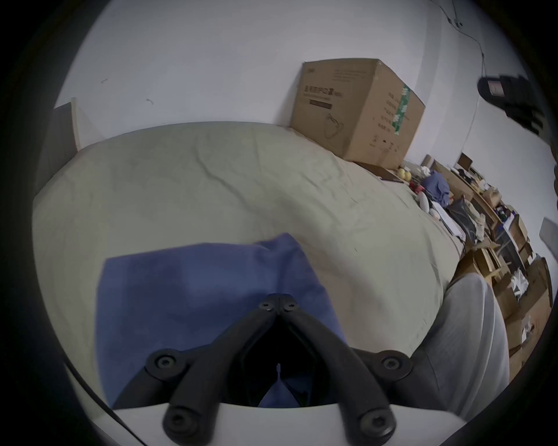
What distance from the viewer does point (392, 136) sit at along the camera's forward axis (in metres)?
0.643

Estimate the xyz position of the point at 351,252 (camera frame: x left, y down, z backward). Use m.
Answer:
(-0.117, 0.048, -0.249)

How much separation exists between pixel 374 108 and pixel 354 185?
41.3cm

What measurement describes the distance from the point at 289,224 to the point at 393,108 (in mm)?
788

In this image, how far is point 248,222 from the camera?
24.9cm

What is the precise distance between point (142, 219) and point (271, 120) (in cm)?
104.7

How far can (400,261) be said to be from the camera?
0.844 ft

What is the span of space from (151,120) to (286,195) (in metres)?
0.999

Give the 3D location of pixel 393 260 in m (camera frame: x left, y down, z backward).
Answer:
(-0.210, 0.069, -0.253)

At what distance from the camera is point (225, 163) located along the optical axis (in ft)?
1.266

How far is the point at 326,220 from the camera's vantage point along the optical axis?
0.296m

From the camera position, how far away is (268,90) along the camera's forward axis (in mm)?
819

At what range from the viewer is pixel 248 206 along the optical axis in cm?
27.9

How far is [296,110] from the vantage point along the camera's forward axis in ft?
3.033

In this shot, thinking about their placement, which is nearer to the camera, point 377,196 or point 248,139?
point 377,196

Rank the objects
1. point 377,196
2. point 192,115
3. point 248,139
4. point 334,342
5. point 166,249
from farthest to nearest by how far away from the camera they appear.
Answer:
point 192,115 → point 248,139 → point 377,196 → point 166,249 → point 334,342

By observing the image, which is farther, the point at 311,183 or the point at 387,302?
the point at 311,183

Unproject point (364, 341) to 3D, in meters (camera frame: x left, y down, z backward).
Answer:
(-0.101, 0.141, -0.145)

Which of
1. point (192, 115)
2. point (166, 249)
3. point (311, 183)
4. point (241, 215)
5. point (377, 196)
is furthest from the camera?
point (192, 115)

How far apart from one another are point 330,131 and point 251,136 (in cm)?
38.1

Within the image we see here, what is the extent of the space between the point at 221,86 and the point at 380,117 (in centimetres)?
86.8

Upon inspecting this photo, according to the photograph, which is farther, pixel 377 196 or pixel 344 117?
pixel 344 117

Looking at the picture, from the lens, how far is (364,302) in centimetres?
18.6
